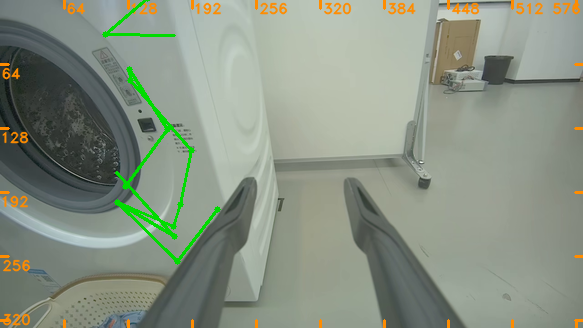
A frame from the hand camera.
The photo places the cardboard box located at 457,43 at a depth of 334 centimeters.
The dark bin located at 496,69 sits 310 centimeters from the camera.
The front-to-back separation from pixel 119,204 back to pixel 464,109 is 149 centimeters.
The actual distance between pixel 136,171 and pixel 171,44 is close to 23 centimeters.
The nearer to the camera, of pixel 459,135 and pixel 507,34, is pixel 459,135.
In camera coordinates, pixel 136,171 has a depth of 40 centimeters.
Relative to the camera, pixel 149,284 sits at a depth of 50 centimeters.
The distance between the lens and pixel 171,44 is 28 centimeters.
